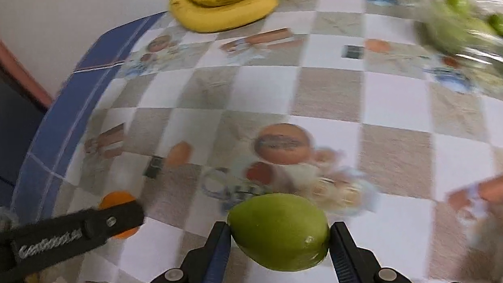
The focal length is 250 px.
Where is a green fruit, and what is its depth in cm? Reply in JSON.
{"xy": [279, 230], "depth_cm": 10.5}
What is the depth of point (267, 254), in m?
0.105
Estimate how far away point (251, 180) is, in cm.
21.0
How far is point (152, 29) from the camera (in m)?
0.384
